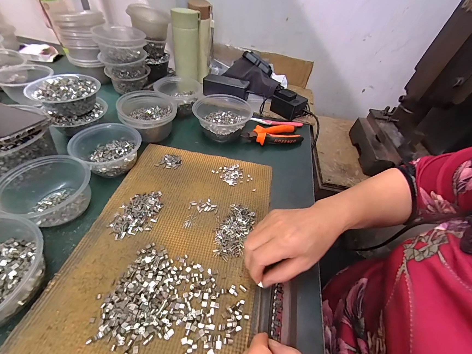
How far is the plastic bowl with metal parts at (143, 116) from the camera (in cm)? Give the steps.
Endpoints: (116, 110), (177, 110)
Physical size ≈ 13.4 cm
Size in pixels = 177 - 116 = 61 px
Focal length ≈ 210 px
Depth = focal length * physical size / size in pixels = 210 * 13.4 / 61 = 46.1 cm
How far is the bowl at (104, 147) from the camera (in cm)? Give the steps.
Endpoints: (66, 146), (140, 146)
Physical size ≈ 14.0 cm
Size in pixels = 140 - 66 = 74 px
Depth = focal length * physical size / size in pixels = 210 * 14.0 / 74 = 39.7 cm
